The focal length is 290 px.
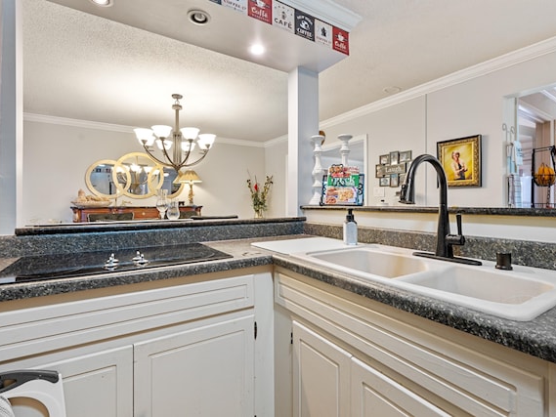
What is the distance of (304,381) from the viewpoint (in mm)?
1006

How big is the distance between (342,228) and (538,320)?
105 centimetres

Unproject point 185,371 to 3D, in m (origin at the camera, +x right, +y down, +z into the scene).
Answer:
(-0.32, 0.56, 0.99)

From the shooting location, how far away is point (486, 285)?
0.86 metres

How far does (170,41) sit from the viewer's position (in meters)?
2.27

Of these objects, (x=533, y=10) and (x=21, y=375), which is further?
(x=533, y=10)

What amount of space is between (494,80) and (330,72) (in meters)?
1.48

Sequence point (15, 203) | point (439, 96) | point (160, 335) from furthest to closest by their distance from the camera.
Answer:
point (439, 96) → point (15, 203) → point (160, 335)

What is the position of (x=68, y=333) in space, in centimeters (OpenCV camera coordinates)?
(-59, 36, 84)

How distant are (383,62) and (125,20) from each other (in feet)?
6.69

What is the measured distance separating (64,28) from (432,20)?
8.55ft

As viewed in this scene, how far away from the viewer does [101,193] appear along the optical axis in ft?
15.1

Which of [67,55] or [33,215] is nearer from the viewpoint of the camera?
[67,55]

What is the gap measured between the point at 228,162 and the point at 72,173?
2506 mm

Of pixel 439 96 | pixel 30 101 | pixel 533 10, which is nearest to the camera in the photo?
pixel 533 10

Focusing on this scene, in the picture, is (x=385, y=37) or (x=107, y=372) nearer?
(x=107, y=372)

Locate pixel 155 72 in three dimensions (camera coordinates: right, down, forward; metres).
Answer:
(-1.17, -1.30, 2.80)

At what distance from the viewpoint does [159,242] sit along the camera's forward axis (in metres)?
1.42

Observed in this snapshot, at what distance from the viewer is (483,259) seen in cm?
97

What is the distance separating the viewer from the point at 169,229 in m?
1.46

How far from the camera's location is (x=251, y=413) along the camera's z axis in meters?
1.13

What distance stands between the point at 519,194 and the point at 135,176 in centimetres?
502

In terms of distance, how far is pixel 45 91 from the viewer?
130 inches
